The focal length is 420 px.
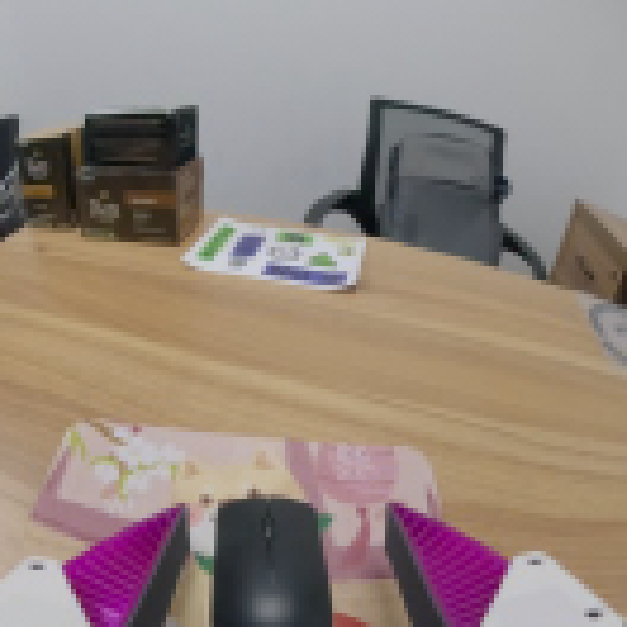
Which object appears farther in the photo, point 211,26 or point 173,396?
point 211,26

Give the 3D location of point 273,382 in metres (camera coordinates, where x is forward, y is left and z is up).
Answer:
(0.325, 0.032, -0.054)

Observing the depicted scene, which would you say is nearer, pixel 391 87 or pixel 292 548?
pixel 292 548

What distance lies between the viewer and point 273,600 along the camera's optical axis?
0.16m

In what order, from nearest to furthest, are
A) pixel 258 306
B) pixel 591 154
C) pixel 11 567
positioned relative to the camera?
pixel 11 567 < pixel 258 306 < pixel 591 154

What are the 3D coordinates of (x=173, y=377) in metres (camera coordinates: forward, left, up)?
(0.315, 0.111, -0.050)

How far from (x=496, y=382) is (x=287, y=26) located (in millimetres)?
1549

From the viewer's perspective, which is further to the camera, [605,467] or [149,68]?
[149,68]

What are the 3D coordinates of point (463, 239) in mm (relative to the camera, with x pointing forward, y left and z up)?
(1027, -390, 197)

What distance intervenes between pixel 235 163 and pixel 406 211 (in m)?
0.94

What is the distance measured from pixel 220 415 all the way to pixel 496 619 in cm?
24.7

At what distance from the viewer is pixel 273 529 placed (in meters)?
0.20

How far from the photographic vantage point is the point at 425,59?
130.8cm

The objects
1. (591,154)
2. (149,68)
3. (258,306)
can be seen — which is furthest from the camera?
(149,68)

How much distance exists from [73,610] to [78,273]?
1.442 feet

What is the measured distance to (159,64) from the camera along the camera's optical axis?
1.46 metres

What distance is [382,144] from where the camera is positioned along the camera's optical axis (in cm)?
114.0

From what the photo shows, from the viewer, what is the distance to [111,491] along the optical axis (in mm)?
221

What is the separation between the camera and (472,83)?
1315mm

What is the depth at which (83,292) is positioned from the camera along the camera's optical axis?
397 mm

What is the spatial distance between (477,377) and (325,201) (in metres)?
0.80

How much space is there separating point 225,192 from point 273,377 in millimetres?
1591

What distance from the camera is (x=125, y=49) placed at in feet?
4.68
